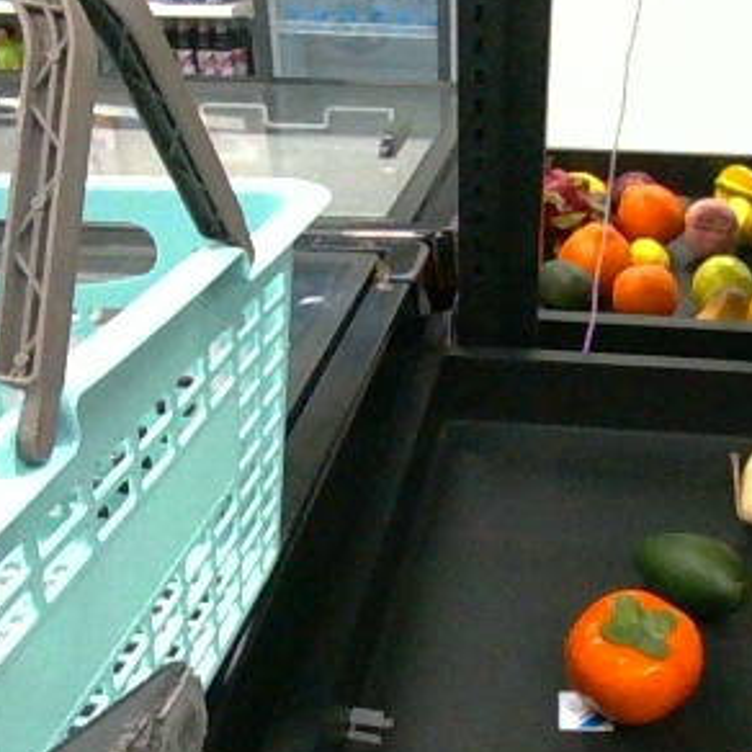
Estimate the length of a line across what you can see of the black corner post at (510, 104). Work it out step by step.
Actual span ≈ 7.8 cm
Edge pixels: (459, 104), (544, 104)
Apparent span = 544 − 459 = 85 px
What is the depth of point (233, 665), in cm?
49.7
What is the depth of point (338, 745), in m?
0.62
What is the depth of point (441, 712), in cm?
67.5
